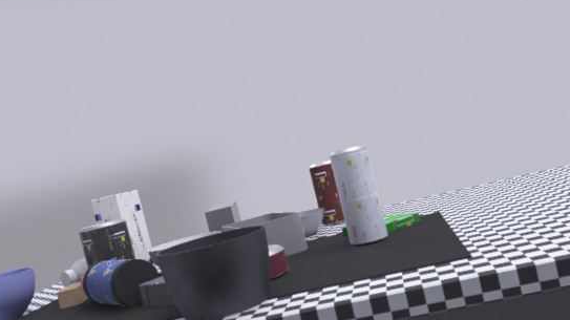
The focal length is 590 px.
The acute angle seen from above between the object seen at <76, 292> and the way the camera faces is 1 degree.
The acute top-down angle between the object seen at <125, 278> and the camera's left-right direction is 52 degrees.
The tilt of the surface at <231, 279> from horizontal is 80 degrees.
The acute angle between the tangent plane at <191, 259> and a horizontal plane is 88 degrees.
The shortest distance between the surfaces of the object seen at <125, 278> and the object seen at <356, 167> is 26 centimetres.
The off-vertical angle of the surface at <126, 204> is 0 degrees.
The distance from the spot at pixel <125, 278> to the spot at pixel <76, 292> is 19 centimetres.
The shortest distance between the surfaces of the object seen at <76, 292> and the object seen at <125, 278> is 2 centimetres.
